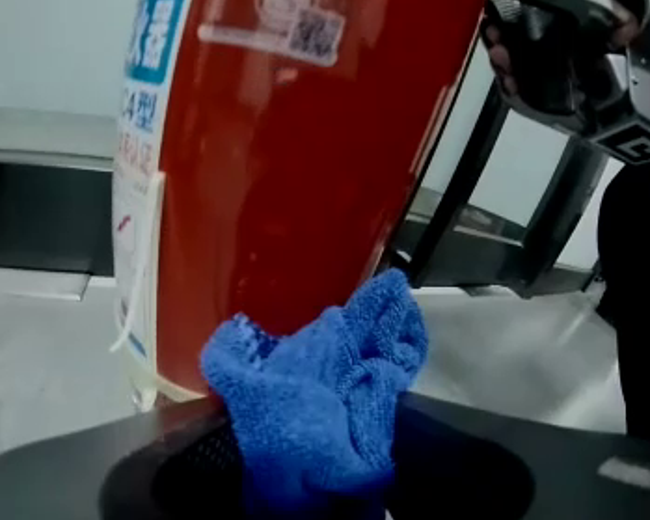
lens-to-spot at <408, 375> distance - 9.0 centimetres.
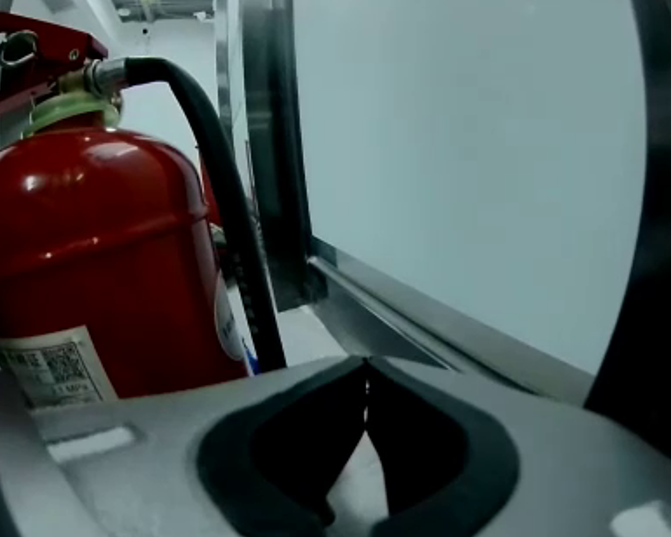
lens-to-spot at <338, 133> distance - 37.8 centimetres.
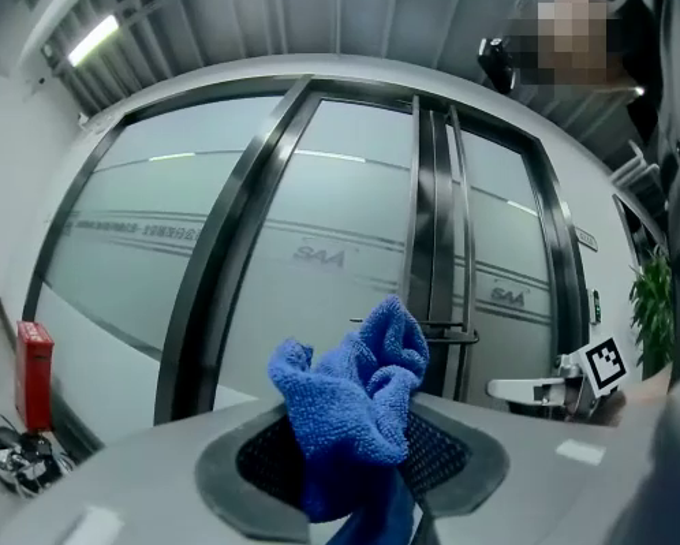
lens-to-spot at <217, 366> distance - 64.3 centimetres.
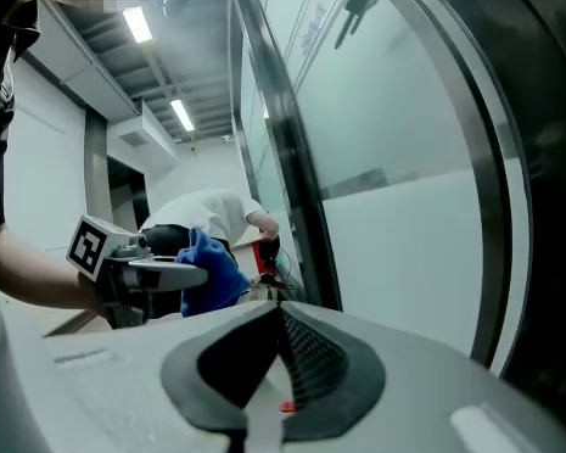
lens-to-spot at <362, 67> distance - 31.2 centimetres.
